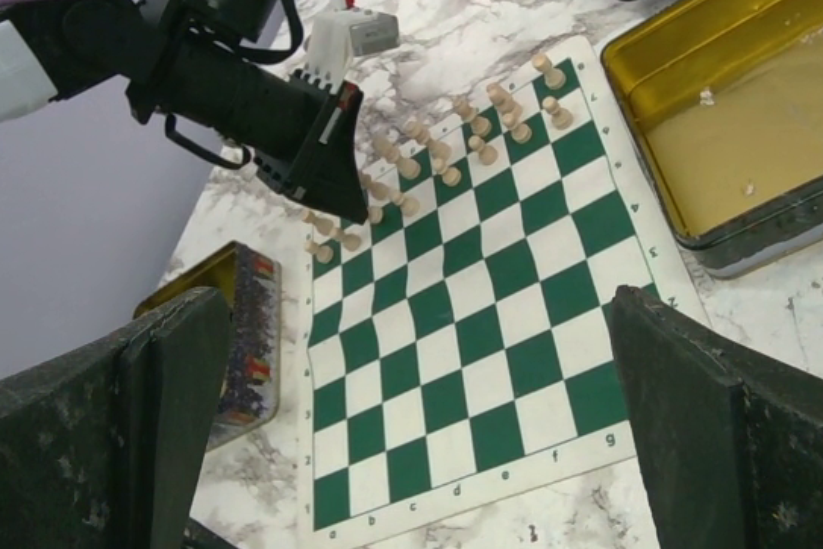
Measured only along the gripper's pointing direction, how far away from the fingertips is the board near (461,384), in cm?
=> 12.6 cm
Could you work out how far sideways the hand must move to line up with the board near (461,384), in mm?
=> right: 20 mm
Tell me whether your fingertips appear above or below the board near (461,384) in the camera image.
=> above
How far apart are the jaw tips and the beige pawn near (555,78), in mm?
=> 418 mm
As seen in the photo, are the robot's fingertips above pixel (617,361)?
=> yes
